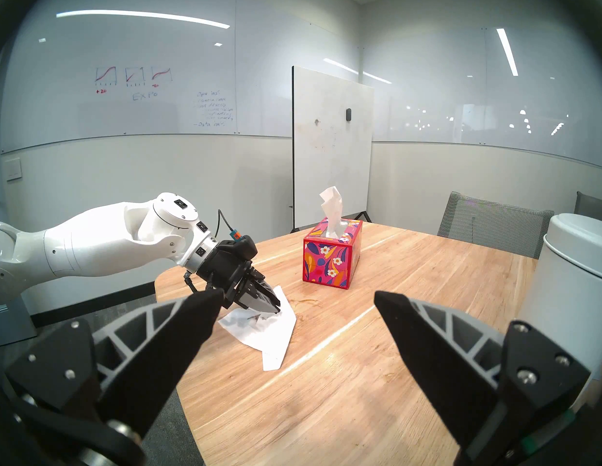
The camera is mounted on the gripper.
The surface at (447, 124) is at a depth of 227 cm.
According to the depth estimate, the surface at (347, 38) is 248 cm from the camera.
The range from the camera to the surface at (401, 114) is 258 cm.
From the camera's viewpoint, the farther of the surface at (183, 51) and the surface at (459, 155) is the surface at (459, 155).
